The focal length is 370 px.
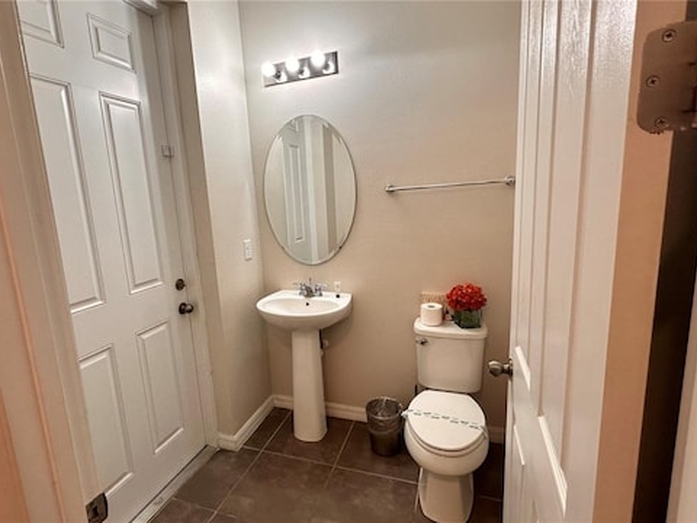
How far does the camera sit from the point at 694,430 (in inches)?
14.6

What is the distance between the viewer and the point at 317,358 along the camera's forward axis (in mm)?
2091

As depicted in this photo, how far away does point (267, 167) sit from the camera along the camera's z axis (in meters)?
2.16

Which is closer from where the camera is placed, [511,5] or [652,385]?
[652,385]

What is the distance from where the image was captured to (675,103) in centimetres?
35

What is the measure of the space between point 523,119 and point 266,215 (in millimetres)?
1548

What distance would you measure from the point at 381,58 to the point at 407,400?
1.85 metres

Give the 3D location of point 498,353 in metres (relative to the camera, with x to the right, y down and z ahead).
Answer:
(0.76, 0.48, 2.00)

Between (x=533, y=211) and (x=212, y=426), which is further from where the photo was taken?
(x=212, y=426)

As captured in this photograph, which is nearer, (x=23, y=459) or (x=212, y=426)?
(x=23, y=459)

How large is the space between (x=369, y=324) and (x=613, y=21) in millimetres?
1870

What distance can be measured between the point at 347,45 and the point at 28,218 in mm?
1841

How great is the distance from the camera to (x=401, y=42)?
1860 mm

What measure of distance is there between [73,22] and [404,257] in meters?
1.71

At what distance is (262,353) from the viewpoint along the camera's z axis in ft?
7.55

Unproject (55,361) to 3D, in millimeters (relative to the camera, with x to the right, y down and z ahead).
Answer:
(-441, 150, 524)

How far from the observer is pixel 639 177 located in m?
0.37

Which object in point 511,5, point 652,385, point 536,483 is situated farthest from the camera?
point 511,5

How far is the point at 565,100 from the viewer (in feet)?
1.88

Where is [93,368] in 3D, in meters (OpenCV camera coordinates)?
(-0.99, 0.41, 1.36)

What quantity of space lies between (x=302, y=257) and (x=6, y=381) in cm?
175

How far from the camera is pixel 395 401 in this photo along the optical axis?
84.5 inches

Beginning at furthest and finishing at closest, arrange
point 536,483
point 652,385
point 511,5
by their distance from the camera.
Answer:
point 511,5 > point 536,483 > point 652,385
